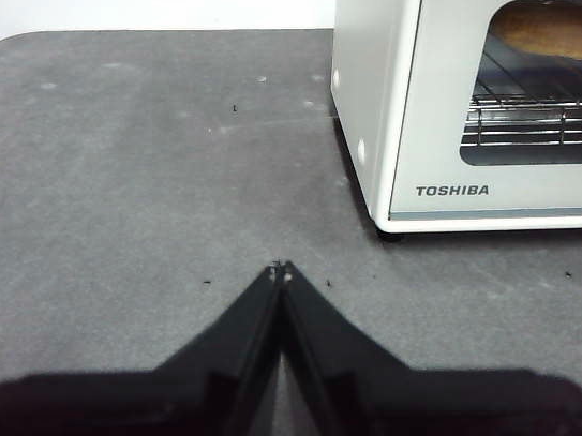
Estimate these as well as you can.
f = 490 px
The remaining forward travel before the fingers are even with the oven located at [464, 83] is 5.2 inches.
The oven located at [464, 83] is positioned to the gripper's right.
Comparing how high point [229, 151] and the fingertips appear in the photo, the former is higher.
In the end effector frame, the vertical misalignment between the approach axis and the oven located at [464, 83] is 1.3 inches up.
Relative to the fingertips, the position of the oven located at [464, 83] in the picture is higher.
